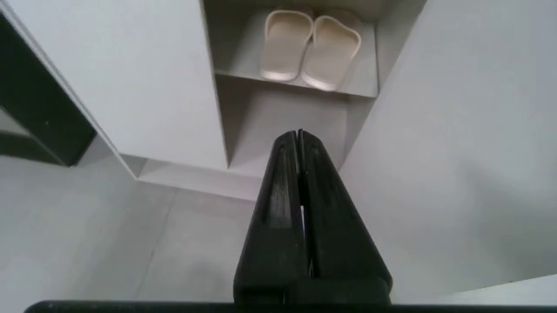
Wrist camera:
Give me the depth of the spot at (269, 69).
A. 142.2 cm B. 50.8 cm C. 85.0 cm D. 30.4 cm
B
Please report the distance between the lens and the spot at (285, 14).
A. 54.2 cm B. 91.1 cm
A
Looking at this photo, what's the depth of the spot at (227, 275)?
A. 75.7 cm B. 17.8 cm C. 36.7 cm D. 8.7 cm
A
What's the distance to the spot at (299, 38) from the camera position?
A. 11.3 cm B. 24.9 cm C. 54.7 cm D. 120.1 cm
C
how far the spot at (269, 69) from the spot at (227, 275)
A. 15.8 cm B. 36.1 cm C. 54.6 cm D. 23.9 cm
C
